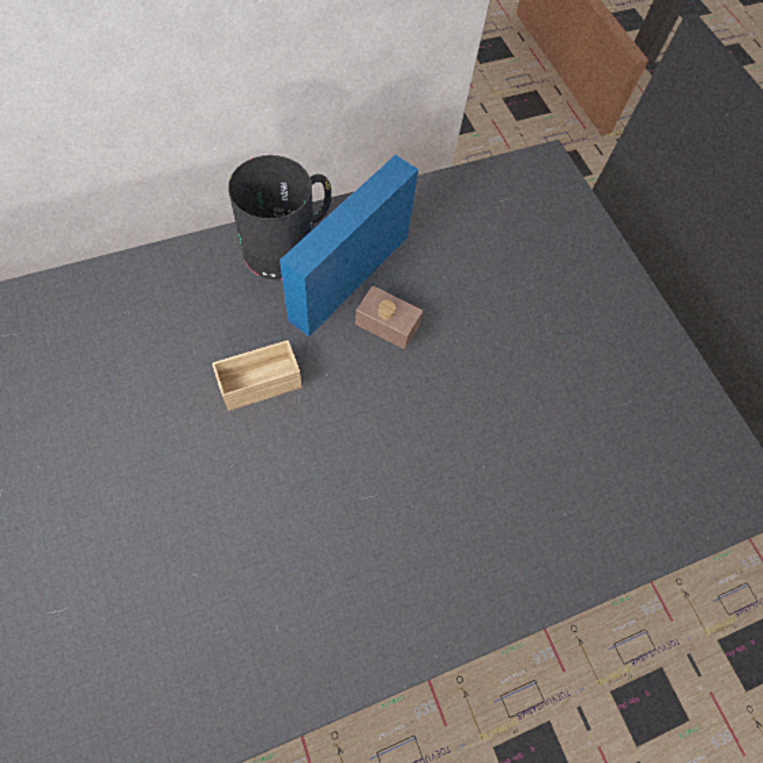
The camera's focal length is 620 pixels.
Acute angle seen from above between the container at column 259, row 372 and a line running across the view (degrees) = 21°
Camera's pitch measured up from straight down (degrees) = 25°
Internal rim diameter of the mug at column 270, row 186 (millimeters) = 94mm
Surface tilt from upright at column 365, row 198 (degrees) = 90°
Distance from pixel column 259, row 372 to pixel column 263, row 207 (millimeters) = 228mm
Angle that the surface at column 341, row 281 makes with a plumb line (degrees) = 0°
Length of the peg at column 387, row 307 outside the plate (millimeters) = 11mm
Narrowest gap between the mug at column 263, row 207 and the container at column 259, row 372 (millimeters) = 114mm
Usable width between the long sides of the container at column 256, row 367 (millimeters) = 40mm
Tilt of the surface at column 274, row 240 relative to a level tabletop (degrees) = 90°
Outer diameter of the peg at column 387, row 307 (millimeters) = 21mm
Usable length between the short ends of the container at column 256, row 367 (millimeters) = 86mm
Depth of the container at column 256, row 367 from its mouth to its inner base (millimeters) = 41mm
